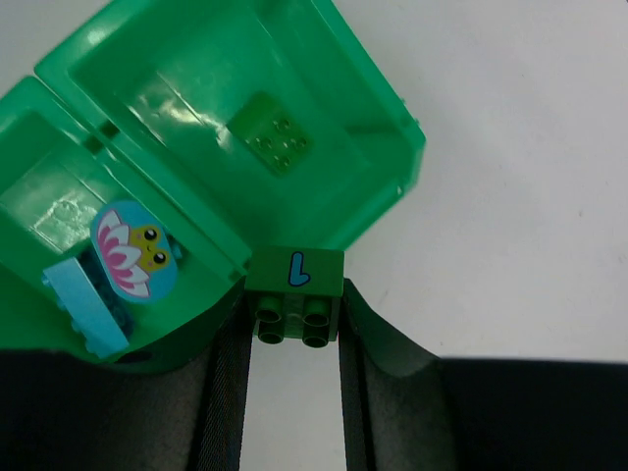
**Question:** If this photo were printed on thin paper and held up to a light, would the teal brick at x=136, y=250 look to the left or right of the flat green brick at x=274, y=141 when seen from the back?
**Answer:** right

**Question:** In this photo, which way should my eyes move to go from the flat green brick at x=274, y=141 to the light blue brick at x=83, y=309, right or left?
**Answer:** left

**Question:** Where would you grab the light blue brick at x=83, y=309, its right or left side, to pull it in toward the middle of the image?
**Answer:** right

**Question:** To get the teal brick at x=136, y=250 more centred, should the arm rotate the camera a bit right?
**Answer:** no

